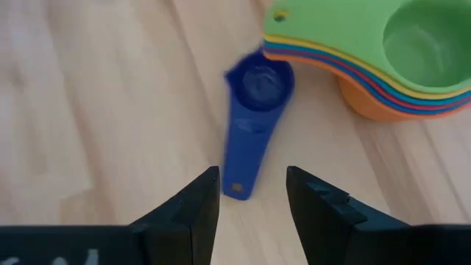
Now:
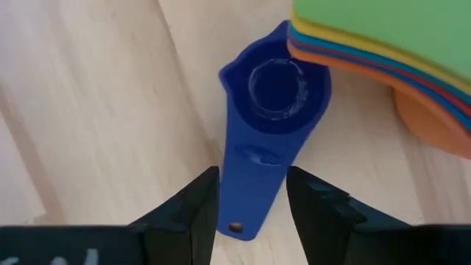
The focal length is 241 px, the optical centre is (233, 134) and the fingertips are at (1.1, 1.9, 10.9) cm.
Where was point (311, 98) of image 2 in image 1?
[282, 88]
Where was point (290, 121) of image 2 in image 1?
[269, 102]
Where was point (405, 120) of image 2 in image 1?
[349, 102]
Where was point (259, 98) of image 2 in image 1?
[250, 90]
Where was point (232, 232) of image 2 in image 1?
[234, 193]
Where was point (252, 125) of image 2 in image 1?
[246, 106]
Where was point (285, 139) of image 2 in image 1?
[267, 115]
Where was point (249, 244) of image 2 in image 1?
[247, 203]
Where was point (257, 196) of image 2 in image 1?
[251, 158]
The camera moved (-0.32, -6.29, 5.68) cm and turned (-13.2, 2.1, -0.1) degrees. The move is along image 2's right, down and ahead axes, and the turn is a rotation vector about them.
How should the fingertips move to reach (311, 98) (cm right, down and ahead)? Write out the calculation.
Match in image 1: (282, 88)
Lens distortion: small
With the camera's turn undone = (282, 88) rotated by (13.2, -2.1, 0.1) degrees = (276, 27)
Disparity in y = 27 - 98 = -71 px
Pixels from centre = 27 - 134 = -107 px
Depth = (focal length · move down - pixels from centre · move ahead) / disparity = (241 · (-6.29) - (-107) · 5.68) / (-71) = (-1515.89 - (-607.76)) / (-71) = -908.13 / (-71) = 12.8 cm
Right of the camera = (x - centre x) · depth / focal length = (311 - 233) · 12.8 / 241 = 4.1 cm
Down from the camera = (y - centre y) · depth / focal length = (98 - 134) · 12.8 / 241 = -1.9 cm
Offset = (right, down, depth) - fingertips = (4.1, -1.9, 12.8) - (1.1, 1.9, 10.9) = (3.0, -3.8, 1.9) cm
Between the fingers? no
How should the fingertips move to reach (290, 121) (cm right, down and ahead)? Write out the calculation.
Match in image 1: (269, 102)
Lens distortion: small
With the camera's turn undone = (269, 102) rotated by (13.2, -2.1, 0.1) degrees = (262, 43)
Disparity in y = 43 - 121 = -78 px
Pixels from centre = 43 - 134 = -91 px
Depth = (focal length · move down - pixels from centre · move ahead) / disparity = (241 · (-6.29) - (-91) · 5.68) / (-78) = (-1515.89 - (-516.88)) / (-78) = -999.01 / (-78) = 12.8 cm
Right of the camera = (x - centre x) · depth / focal length = (290 - 233) · 12.8 / 241 = 3.0 cm
Down from the camera = (y - centre y) · depth / focal length = (121 - 134) · 12.8 / 241 = -0.7 cm
Offset = (right, down, depth) - fingertips = (3.0, -0.7, 12.8) - (1.1, 1.9, 10.9) = (1.9, -2.6, 1.9) cm
Between the fingers? no
